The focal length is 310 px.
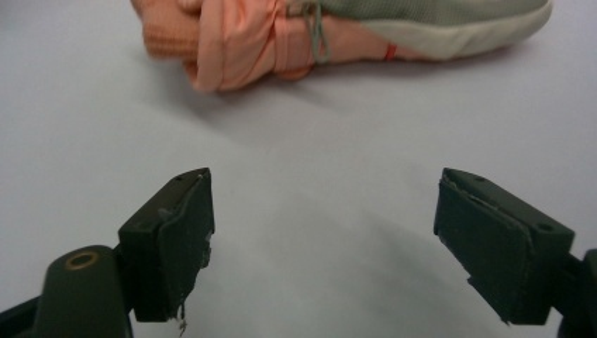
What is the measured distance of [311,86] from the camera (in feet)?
0.537

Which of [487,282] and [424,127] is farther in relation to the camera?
[424,127]

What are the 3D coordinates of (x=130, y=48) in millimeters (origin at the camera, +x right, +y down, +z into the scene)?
(-103, -73, 186)

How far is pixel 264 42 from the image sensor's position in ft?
0.464

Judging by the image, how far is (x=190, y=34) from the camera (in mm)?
137

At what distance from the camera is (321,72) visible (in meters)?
0.169

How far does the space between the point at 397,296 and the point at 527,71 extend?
0.145 meters

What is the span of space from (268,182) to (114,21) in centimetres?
16.4

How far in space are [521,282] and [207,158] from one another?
0.123m

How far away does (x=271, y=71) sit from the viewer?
15.8 centimetres

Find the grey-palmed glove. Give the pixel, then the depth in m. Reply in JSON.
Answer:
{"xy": [338, 28], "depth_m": 0.146}

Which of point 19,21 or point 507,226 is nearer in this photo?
point 507,226

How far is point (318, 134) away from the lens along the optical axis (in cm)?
14.7

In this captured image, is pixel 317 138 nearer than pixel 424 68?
Yes

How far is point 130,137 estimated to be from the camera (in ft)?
0.496

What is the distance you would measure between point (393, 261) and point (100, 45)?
0.208 meters

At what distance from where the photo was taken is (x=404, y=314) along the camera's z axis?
10.8 centimetres

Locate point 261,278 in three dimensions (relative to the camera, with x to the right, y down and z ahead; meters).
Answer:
(-0.014, 0.041, 0.116)
